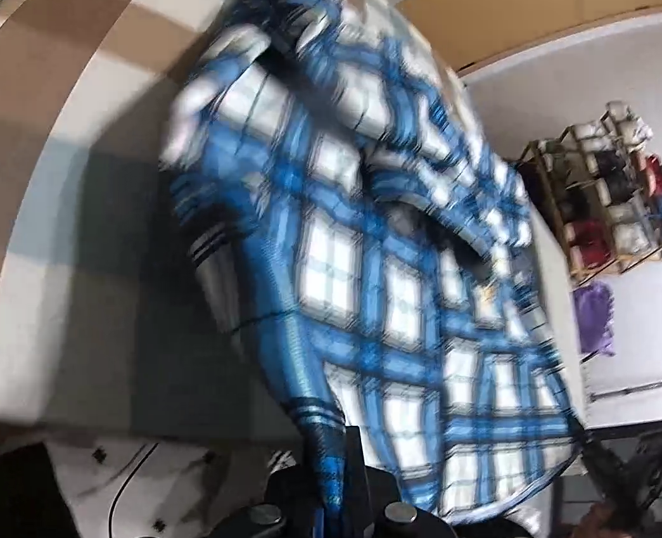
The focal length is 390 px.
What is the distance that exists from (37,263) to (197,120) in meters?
0.082

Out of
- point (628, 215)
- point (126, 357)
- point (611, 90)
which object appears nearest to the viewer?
point (126, 357)

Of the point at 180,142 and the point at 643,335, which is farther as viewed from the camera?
the point at 643,335

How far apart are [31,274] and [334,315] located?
127 millimetres

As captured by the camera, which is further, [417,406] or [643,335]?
[643,335]

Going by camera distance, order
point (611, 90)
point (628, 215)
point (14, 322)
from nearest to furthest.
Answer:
1. point (14, 322)
2. point (628, 215)
3. point (611, 90)

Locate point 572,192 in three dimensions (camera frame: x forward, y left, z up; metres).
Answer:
(1.402, -0.998, 0.361)

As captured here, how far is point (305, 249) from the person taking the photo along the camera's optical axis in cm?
18.0

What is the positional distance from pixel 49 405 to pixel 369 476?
10.3cm

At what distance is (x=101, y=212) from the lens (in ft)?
0.432

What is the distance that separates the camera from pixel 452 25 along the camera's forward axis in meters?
1.835

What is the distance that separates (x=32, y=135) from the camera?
0.374ft

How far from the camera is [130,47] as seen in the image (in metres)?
0.157

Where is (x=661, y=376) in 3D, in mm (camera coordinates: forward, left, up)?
(1096, -1312, -349)

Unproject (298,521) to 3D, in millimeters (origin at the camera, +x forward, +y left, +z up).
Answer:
(72, 7, -54)

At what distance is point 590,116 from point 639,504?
1992mm

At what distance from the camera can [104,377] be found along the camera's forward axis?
0.116 metres

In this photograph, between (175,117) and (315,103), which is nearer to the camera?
(175,117)

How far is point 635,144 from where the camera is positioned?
1182mm

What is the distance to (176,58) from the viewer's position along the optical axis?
0.580 ft

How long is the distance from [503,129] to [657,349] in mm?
1382

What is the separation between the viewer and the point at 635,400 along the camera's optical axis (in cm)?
114.2

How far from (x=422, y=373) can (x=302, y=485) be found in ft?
0.411
